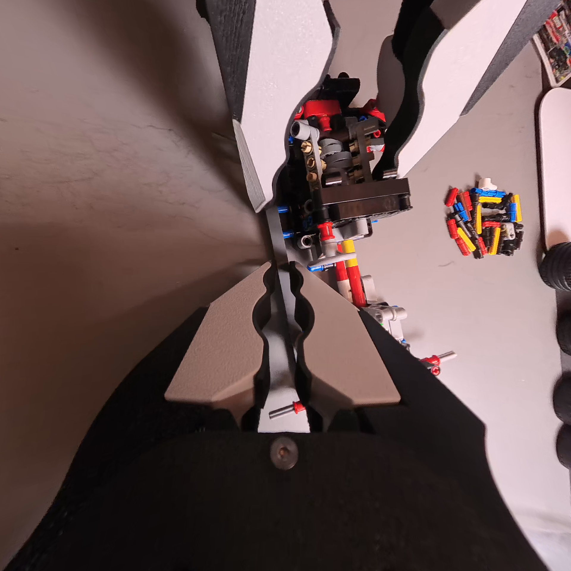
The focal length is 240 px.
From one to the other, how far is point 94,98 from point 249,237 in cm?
11.3

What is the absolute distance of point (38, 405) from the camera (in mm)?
126

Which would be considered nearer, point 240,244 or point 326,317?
point 326,317

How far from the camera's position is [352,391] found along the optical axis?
0.07 m

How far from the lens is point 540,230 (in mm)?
220

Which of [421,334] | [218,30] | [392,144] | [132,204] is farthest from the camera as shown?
[421,334]

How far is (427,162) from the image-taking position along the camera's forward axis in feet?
0.62

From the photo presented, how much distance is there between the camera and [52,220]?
128 millimetres

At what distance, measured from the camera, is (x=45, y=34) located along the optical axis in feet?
0.42

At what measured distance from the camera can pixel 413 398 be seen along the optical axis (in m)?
0.06

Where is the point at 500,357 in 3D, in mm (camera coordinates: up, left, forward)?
(-62, -186, 207)

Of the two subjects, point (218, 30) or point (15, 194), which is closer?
point (218, 30)

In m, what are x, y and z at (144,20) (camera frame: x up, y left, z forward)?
(0.154, 0.082, 0.139)

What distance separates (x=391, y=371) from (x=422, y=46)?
0.358ft

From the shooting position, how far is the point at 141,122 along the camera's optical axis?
13.9 cm

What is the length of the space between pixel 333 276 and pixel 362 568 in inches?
5.62

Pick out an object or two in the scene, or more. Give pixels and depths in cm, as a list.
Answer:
- blue pins [282, 210]: 14.9 cm
- long dark grey beam [278, 235]: 14.9 cm

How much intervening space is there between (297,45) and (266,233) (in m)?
0.09
